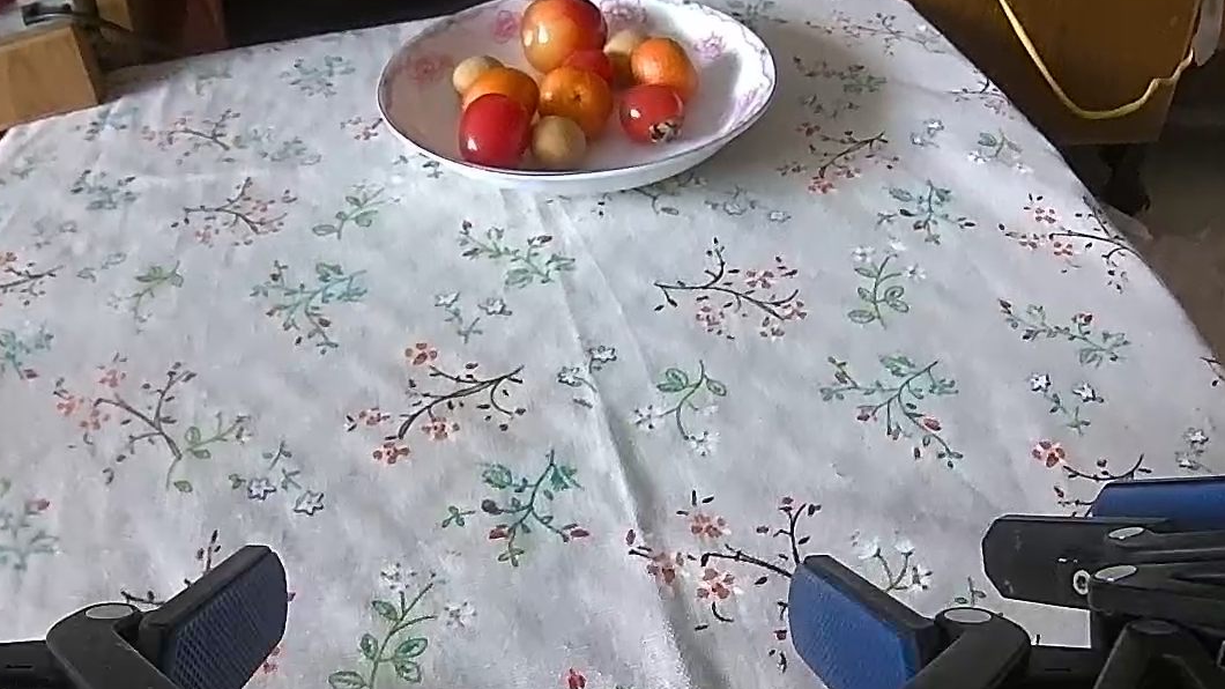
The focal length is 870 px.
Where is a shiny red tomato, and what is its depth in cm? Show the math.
Pixel: (497, 130)
Edge pixels: (459, 126), (529, 134)
Size in the image = sqrt((529 - 459)^2 + (134 - 126)^2) = 70 px
Physical size: about 2.8 cm
Distance = focal length * physical size / size in the image = 870 * 2.8 / 70 = 34.8 cm
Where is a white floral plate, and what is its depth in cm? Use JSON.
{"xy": [734, 67], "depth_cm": 38.4}
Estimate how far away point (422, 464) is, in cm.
26.5
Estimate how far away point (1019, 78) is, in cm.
54.9
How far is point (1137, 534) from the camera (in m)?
0.13
